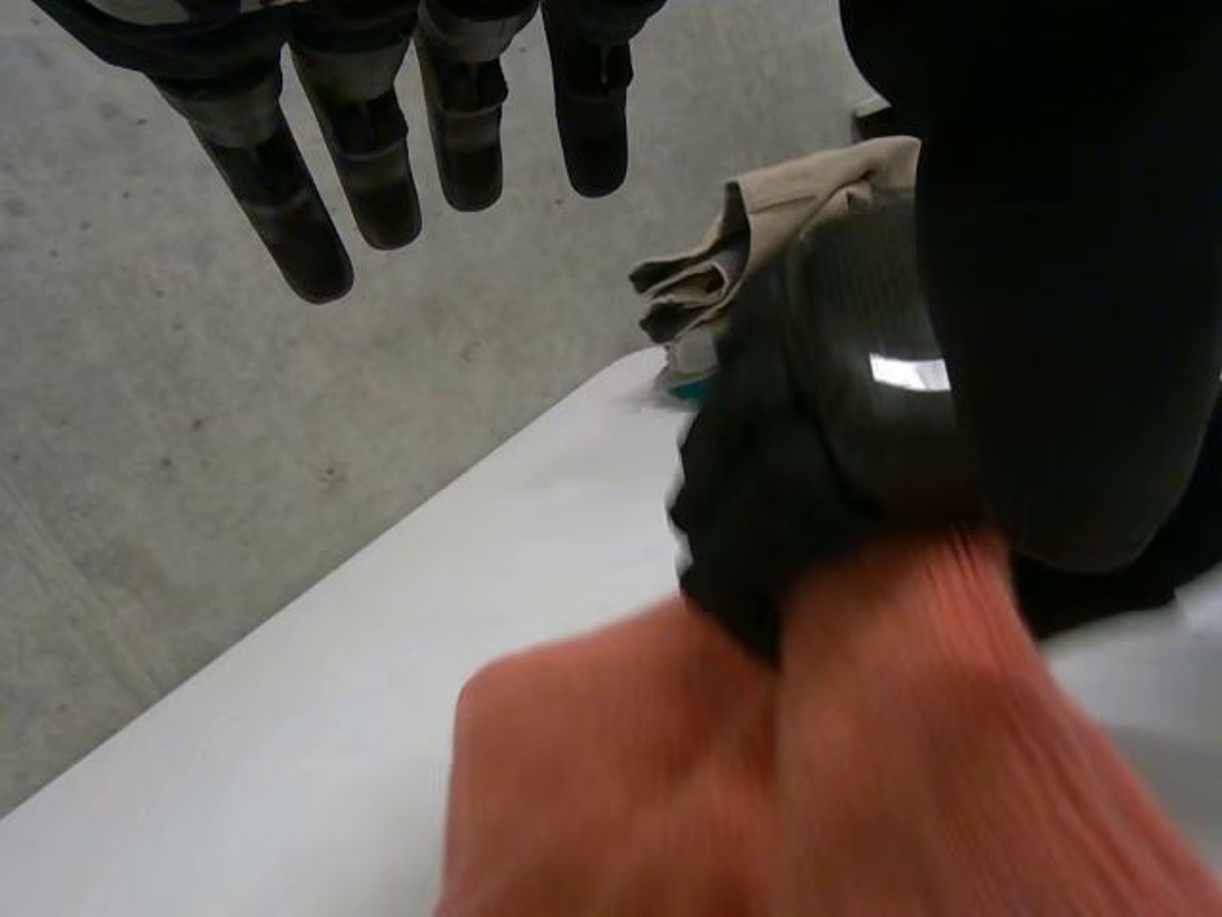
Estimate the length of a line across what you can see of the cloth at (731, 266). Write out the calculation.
Actual size ≈ 23.0 cm
Endpoints: (651, 339), (869, 141)
Size in the image = √((869 - 651)² + (339 - 141)²) = 294 px
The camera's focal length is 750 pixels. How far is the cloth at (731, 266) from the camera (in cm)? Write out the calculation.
Distance = focal length × actual size / size in the image = 750 × 23.0 / 294 = 58.7 cm
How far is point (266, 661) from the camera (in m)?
0.552
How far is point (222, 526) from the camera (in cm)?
61.0
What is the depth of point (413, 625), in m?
0.504
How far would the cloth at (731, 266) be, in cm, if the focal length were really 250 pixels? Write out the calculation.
Distance = focal length × actual size / size in the image = 250 × 23.0 / 294 = 19.6 cm
